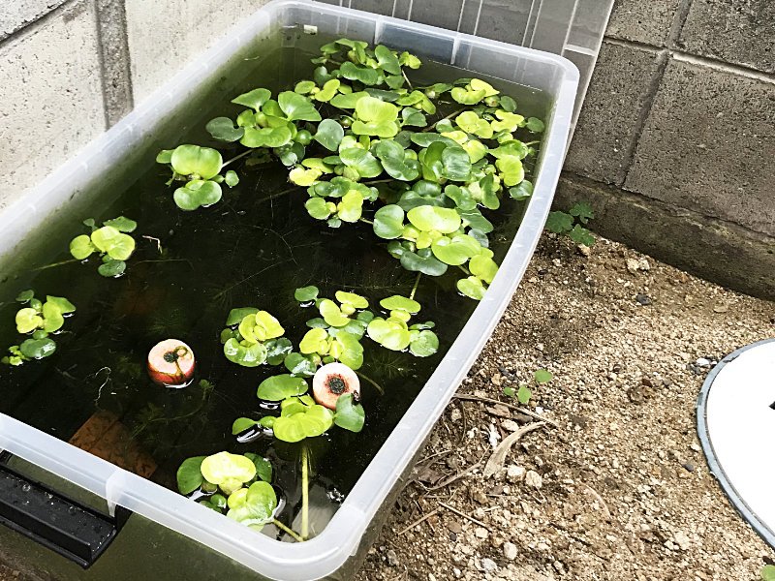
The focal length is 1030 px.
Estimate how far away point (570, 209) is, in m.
1.582
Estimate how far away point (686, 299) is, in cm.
148.2
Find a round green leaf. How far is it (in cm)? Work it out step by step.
Pixel: (303, 424)
Endpoints: (274, 433), (332, 415)
Size in pixels = sqrt((332 - 274)**2 + (433 - 415)**2) = 61 px
True size ~ 5.6 cm
Depth = focal length * true size / size in pixels = 1030 * 5.6 / 61 = 94.6 cm
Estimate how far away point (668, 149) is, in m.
1.429
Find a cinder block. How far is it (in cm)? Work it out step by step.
Pixel: (612, 112)
Endpoints: (591, 176), (634, 47)
Size in pixels = sqrt((634 - 591)**2 + (176 - 47)**2) = 136 px
True size ~ 18.8 cm
Depth = focal length * true size / size in pixels = 1030 * 18.8 / 136 = 142.4 cm
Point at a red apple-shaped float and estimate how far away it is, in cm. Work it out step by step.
Pixel: (170, 363)
Endpoints: (167, 339), (175, 386)
Size in pixels = sqrt((175 - 167)**2 + (386 - 339)**2) = 48 px
True size ~ 4.7 cm
Depth = focal length * true size / size in pixels = 1030 * 4.7 / 48 = 100.9 cm
